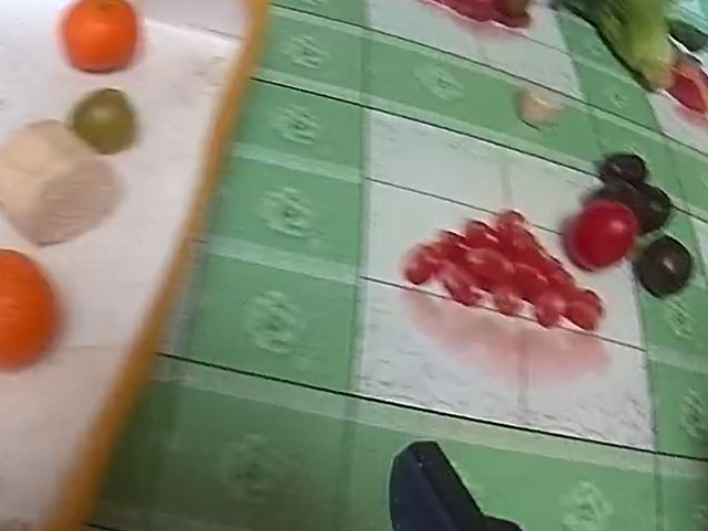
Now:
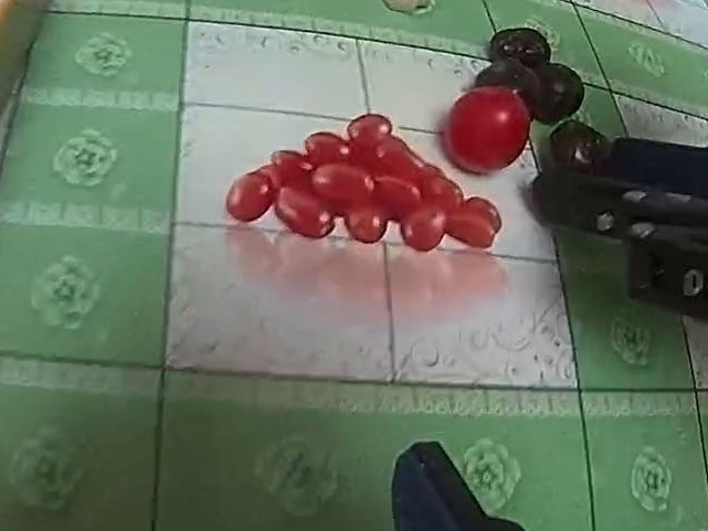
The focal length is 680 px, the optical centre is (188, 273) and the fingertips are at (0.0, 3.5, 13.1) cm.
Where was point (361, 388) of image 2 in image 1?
[500, 430]
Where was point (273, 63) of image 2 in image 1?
[435, 155]
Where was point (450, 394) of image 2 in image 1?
[563, 443]
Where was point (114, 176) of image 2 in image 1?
[312, 230]
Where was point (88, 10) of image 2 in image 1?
[282, 83]
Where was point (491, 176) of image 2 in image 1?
[598, 273]
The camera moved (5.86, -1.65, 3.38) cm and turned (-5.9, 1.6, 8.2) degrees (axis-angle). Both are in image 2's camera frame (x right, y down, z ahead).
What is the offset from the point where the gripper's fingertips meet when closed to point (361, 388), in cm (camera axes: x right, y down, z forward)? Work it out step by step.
Same point in image 1: (500, 430)
Lens distortion: too large to triangulate
Depth by eye ≈ 18.9 cm
Right of the camera ≈ 5.0 cm
Down from the camera ≈ 3.3 cm
From the fingertips = (right, down, depth) - fingertips = (5.0, 3.3, 18.9) - (0.0, 3.5, 13.1) = (5.0, -0.2, 5.8) cm
Between the fingers? no
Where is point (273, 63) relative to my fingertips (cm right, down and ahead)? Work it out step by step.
Same point in image 1: (435, 155)
Lens distortion: too large to triangulate
Depth by eye ≈ 24.3 cm
Right of the camera ≈ 3.2 cm
Down from the camera ≈ -7.8 cm
From the fingertips = (right, down, depth) - fingertips = (3.2, -7.8, 24.3) - (0.0, 3.5, 13.1) = (3.2, -11.3, 11.2) cm
Between the fingers? no
